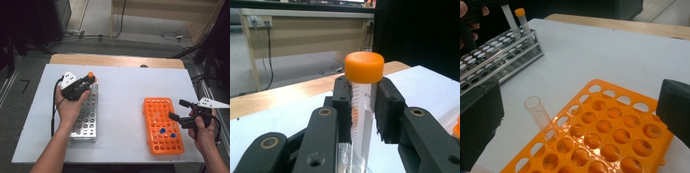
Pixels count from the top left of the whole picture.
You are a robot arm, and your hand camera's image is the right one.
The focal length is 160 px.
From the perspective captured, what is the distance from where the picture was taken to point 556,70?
366 mm

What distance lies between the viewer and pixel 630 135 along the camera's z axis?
0.169 meters

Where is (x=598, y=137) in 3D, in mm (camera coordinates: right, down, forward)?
(26, 57, 176)

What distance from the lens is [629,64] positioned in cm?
32.6

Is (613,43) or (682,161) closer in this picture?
(682,161)

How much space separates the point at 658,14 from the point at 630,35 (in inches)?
75.95

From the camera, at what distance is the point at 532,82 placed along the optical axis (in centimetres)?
35.1

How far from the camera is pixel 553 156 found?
0.170m

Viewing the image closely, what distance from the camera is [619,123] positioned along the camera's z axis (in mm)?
180

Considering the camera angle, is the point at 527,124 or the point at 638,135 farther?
the point at 527,124

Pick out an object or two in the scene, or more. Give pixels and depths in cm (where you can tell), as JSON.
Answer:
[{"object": "uncapped clear tube", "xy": [540, 116]}, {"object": "plastic rack", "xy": [603, 133], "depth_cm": 17.8}]

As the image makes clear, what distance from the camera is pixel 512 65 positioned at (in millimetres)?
373

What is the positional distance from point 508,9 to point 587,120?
297mm

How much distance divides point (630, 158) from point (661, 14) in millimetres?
2234

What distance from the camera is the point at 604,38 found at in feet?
1.396

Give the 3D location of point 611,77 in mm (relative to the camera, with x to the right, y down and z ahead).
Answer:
(72, -18, 310)

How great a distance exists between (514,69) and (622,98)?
272mm

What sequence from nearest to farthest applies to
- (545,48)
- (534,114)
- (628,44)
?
(534,114), (628,44), (545,48)
